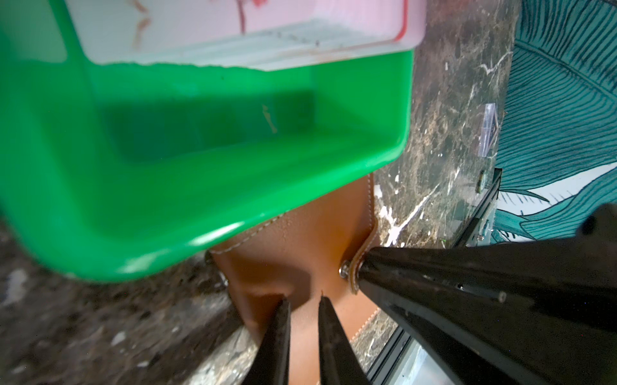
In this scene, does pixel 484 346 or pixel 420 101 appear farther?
pixel 420 101

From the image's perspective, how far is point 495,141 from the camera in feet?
1.338

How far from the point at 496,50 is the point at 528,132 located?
259mm

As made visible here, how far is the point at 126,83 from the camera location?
0.057 m

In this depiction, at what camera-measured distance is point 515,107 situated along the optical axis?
0.448 m

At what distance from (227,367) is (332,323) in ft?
0.182

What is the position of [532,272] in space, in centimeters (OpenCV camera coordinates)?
(7.7, 2.7, 7.2)

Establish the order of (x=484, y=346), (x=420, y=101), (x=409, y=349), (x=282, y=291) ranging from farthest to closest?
(x=409, y=349), (x=420, y=101), (x=282, y=291), (x=484, y=346)

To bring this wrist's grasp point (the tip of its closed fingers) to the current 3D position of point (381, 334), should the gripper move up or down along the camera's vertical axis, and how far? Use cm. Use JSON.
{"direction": "down", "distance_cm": 8.0}

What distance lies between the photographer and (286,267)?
8.8 centimetres

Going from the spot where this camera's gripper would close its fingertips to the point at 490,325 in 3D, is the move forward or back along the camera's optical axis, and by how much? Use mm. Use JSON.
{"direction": "back", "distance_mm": 28}

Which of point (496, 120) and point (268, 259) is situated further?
point (496, 120)

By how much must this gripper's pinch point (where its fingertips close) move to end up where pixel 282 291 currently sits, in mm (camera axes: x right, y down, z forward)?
(-7, -10, -5)

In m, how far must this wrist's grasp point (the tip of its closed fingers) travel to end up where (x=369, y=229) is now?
0.053

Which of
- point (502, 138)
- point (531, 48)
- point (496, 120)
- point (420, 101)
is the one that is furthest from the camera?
point (502, 138)

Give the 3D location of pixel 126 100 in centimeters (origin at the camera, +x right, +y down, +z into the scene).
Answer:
(-4.7, -2.1, 5.8)

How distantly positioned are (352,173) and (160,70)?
0.061 meters

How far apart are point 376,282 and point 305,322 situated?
37 millimetres

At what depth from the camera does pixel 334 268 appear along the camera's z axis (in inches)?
4.18

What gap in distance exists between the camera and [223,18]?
0.043 metres

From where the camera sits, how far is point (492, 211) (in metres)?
0.489

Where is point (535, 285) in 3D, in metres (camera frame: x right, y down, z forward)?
(0.077, 0.031, 0.071)

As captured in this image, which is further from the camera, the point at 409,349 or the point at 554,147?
the point at 554,147

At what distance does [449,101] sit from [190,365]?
10.75 inches

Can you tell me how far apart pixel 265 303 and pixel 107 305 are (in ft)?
0.162

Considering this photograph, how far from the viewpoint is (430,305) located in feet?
0.260

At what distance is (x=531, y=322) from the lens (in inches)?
2.47
